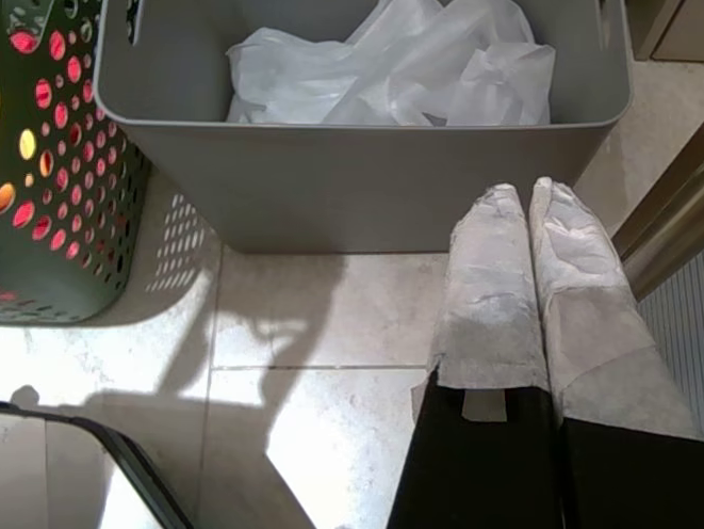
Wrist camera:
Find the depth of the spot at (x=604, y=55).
around 50.3cm
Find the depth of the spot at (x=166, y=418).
around 68.9cm
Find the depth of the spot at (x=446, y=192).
around 56.0cm
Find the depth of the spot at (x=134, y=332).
around 72.0cm
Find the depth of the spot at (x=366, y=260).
around 73.6cm
